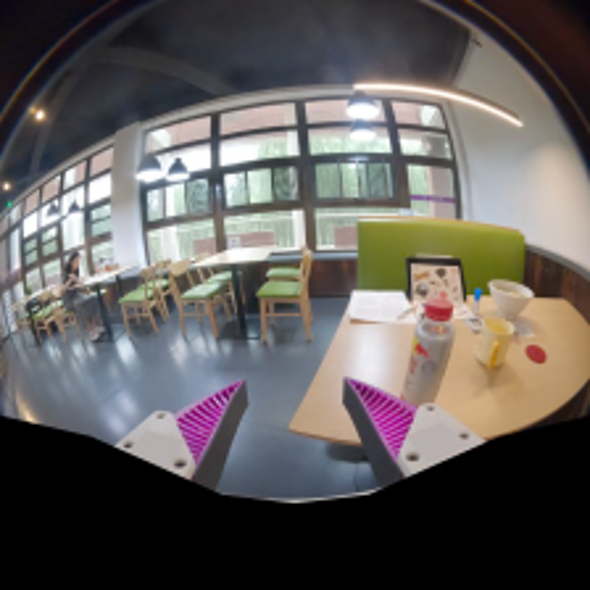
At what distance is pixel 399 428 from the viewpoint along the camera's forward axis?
0.084 m

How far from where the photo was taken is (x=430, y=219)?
1172 millimetres

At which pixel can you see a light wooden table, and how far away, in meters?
(391, 377), 0.382 meters

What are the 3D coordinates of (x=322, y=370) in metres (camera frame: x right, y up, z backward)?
(0.051, -0.150, -0.433)

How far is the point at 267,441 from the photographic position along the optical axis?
1.074 m

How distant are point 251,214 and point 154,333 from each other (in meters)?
2.044

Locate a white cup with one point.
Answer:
(512,301)

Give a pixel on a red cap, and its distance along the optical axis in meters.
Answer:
[438,309], 0.256 meters

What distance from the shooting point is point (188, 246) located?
3154 millimetres

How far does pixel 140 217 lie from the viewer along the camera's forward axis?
262.0 centimetres

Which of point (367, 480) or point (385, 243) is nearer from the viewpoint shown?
point (367, 480)

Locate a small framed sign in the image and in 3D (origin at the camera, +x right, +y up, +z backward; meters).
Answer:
(435, 275), at (0.526, 0.070, -0.752)

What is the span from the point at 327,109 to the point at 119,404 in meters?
4.076

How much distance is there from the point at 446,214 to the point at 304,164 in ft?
7.087

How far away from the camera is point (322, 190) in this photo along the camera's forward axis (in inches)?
114.73

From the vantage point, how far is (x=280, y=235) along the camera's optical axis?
3.160 metres

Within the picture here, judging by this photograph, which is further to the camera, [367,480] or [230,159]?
[230,159]

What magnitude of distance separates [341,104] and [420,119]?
1.206m

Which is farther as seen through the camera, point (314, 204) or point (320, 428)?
point (314, 204)

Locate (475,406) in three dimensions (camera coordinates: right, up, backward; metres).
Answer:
(0.295, -0.186, -0.250)

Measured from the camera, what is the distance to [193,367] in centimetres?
175.2
